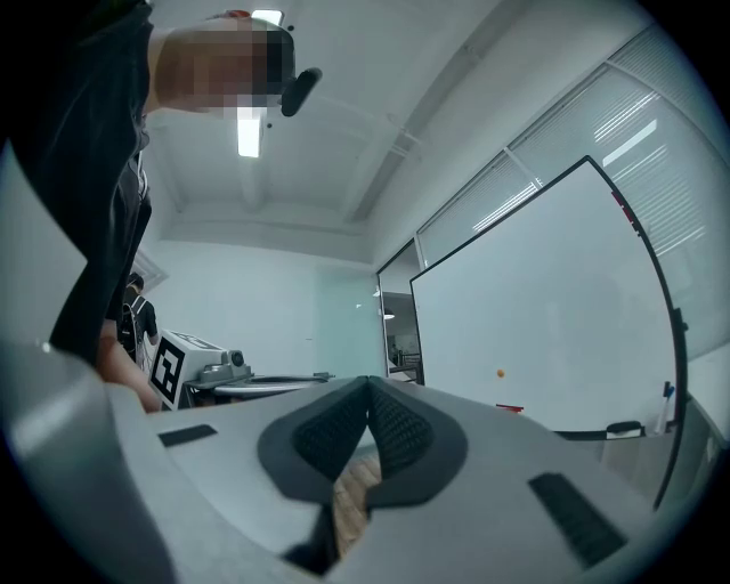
Guess how far the point at (x=252, y=294) is from the lens. Report lengths in feet. No need to be exact.

6

distance camera the point at (x=256, y=333)
Report lengths in feet. No need to be exact.

6

How far apart are the point at (x=252, y=294) and the point at (x=302, y=283) in real space, point to point, in feet? No need to be exact.

2

how far away is the point at (x=452, y=254) from the point at (x=316, y=334)
Report lengths in feet. No need to be exact.

6

I need to know: is the point at (x=302, y=283) over 20 ft from the camera?

No.

ok so the point at (x=363, y=172) and the point at (x=365, y=136), which one is further away from the camera in this shot

point at (x=363, y=172)

